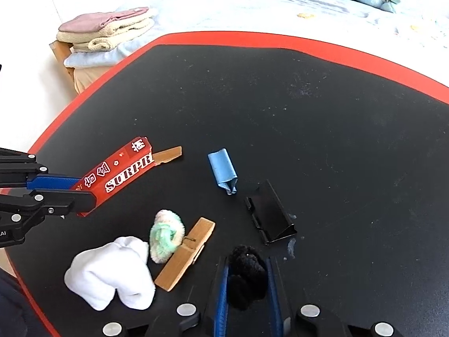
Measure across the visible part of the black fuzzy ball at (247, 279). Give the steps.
Real span: about 3.1 cm
Edge pixels: (247, 246), (247, 309)
Apparent span = 309 - 246 = 63 px
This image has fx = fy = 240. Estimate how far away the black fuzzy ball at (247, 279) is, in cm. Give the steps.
Distance from the camera = focal length * real span / apparent span = 240 * 3.1 / 63 = 11.8 cm
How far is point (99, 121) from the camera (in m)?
0.273
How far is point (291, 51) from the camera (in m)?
0.311
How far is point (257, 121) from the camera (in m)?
0.231
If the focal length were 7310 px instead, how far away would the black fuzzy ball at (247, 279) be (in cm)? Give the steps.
Distance from the camera = focal length * real span / apparent span = 7310 * 3.1 / 63 = 359.7 cm
